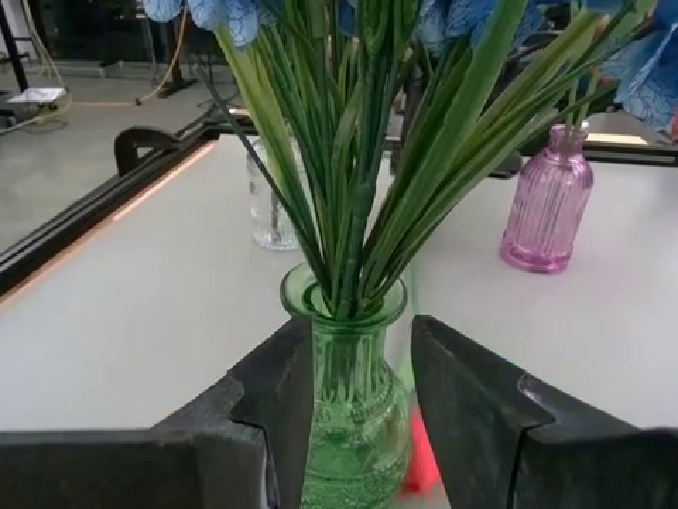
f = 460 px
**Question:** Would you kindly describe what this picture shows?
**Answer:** A robot gripper's two dark jaws are positioned on either side of a green glass vase holding artificial-looking blue flowers, with a clear glass container and a pink bottle standing behind it.

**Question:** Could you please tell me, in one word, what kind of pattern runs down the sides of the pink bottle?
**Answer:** Ridges

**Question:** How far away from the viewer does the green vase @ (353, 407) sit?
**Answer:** Around 188 millimetres

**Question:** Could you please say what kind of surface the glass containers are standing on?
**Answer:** They are standing on a white tabletop with a dark frame along its edges.

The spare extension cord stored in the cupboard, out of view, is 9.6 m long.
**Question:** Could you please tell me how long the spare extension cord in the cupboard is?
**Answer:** The spare extension cord is 9.6 m long.

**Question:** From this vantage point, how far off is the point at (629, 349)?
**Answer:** Around 357 millimetres

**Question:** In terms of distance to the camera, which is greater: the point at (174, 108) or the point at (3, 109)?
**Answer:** The point at (174, 108)

